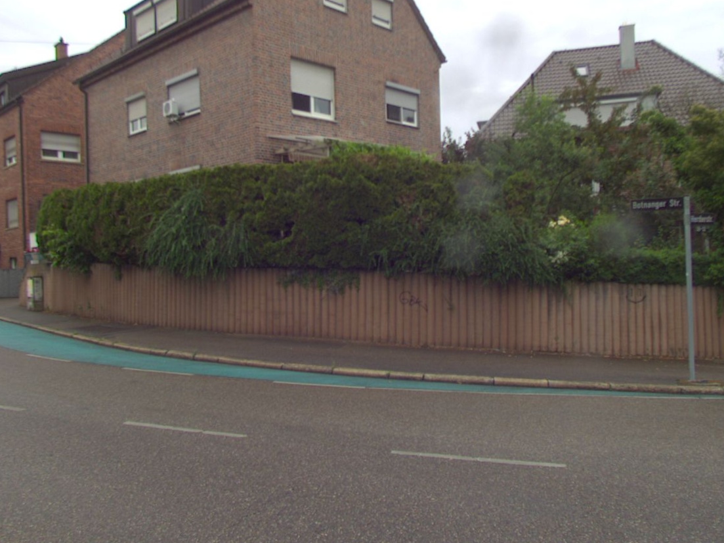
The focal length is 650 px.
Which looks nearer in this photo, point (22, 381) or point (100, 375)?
point (22, 381)

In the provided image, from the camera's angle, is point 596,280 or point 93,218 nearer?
point 596,280

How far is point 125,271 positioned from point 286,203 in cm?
606

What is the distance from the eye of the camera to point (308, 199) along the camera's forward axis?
1455 cm

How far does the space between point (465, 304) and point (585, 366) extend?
3.03m

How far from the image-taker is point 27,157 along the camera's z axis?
28.9 metres

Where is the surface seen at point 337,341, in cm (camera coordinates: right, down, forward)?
(-57, 155, 1492)

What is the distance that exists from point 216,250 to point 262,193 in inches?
69.6

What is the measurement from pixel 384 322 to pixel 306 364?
3446mm

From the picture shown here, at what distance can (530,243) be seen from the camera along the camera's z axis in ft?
45.6

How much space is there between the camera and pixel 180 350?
13574 mm

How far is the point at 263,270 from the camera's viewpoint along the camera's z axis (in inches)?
615

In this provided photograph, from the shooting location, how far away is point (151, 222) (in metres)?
16.3

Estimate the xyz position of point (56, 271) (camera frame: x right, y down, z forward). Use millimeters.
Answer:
(-10010, 4, 21123)

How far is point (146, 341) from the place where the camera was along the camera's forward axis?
49.4ft

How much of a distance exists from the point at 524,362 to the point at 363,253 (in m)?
4.12

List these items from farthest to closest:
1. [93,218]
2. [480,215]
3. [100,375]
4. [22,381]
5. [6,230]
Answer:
[6,230] → [93,218] → [480,215] → [100,375] → [22,381]

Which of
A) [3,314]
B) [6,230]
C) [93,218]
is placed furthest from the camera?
[6,230]

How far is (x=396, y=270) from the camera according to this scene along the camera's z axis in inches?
575

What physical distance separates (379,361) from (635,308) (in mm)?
6005

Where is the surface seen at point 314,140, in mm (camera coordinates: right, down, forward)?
(-1287, -3379, 17395)

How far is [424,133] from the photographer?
23.5 meters

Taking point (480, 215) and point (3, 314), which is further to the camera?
point (3, 314)
